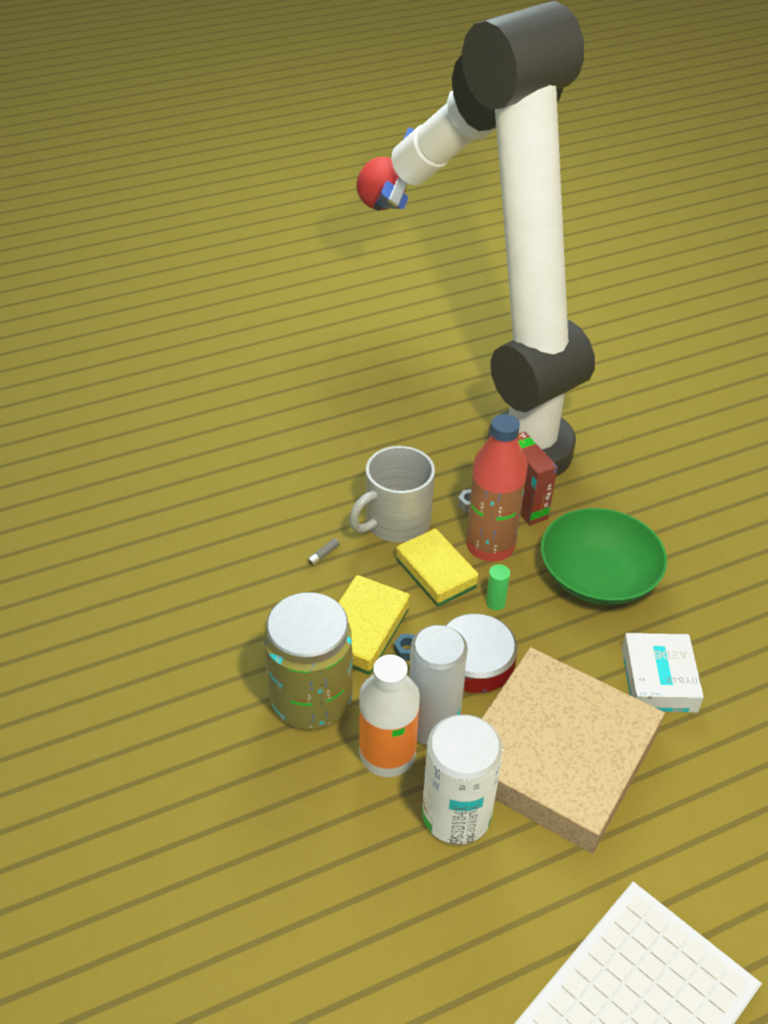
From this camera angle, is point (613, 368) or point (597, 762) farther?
point (613, 368)

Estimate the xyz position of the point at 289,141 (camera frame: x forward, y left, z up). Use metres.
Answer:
(1.989, 0.174, 0.682)

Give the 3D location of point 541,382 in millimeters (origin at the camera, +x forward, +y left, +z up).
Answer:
(1243, -181, 149)

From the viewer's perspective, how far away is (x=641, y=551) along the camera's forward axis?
4.106 ft

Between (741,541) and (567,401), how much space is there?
31.4 cm

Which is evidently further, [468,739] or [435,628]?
[435,628]

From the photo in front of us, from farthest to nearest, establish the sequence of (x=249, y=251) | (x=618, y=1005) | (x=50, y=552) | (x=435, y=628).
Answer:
1. (x=249, y=251)
2. (x=50, y=552)
3. (x=435, y=628)
4. (x=618, y=1005)

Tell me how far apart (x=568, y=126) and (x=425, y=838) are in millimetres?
1499

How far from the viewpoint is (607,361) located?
1534 millimetres

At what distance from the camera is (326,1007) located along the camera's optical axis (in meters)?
0.90

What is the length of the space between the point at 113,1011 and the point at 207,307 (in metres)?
1.01

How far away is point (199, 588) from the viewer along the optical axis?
1.22m

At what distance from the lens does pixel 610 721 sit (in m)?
1.06

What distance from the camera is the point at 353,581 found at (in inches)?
47.19

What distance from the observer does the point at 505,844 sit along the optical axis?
1.01m

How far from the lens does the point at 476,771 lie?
3.032 ft

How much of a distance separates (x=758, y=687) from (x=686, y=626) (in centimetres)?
10.1

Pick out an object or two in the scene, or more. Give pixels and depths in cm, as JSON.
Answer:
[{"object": "bottle", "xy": [497, 492], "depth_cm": 118.1}, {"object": "cylinder", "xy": [497, 587], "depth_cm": 118.1}]
